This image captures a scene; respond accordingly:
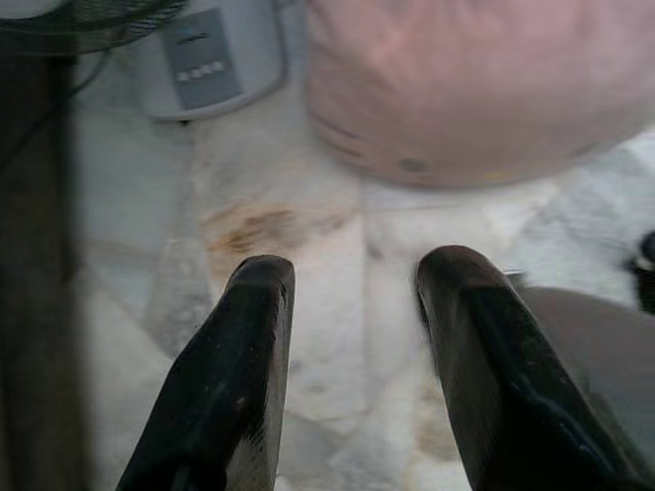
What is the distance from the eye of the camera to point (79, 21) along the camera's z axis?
0.318 metres

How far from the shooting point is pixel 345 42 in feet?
1.144

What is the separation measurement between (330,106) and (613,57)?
0.249m

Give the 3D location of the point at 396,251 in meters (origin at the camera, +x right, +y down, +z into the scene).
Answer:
(0.097, 0.014, 0.626)

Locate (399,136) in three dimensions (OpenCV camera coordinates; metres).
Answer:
(0.069, -0.107, 0.425)

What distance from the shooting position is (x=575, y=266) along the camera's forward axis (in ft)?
1.962

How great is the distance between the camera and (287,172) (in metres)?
0.643

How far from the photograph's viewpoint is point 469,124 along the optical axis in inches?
15.45

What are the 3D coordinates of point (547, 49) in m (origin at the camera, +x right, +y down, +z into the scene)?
(0.171, -0.153, 0.332)

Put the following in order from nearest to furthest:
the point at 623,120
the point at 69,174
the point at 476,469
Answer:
1. the point at 476,469
2. the point at 623,120
3. the point at 69,174

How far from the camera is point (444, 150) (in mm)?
440

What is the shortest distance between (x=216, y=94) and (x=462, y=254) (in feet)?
2.005

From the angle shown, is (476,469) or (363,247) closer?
(476,469)

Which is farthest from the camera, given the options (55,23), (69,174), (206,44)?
(69,174)

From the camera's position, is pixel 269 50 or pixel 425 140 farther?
pixel 269 50

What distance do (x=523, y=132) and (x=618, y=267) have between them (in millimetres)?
323

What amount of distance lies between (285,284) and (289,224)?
1.858 feet

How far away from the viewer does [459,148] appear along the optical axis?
1.433 feet

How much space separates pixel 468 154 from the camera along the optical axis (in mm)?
450

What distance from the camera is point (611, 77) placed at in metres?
0.347

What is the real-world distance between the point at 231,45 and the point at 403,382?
1.824 ft

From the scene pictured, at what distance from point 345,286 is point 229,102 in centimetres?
32.8

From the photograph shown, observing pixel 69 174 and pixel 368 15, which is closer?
pixel 368 15
